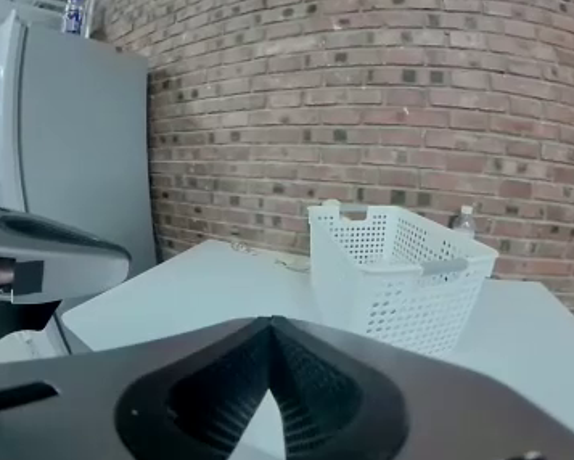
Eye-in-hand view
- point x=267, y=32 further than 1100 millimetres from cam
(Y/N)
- N
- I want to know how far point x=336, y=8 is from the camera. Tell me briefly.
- Around 556 millimetres.
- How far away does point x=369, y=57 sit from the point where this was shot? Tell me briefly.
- Roughly 580 millimetres.
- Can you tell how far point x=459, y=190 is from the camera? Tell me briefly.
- Close to 611 millimetres.
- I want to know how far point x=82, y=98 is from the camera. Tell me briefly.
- Looks like 570 millimetres.
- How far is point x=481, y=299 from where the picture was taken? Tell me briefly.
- Around 547 millimetres.
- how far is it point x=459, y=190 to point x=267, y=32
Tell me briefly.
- Approximately 779 millimetres.
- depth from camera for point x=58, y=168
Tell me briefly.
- 556 millimetres or so.
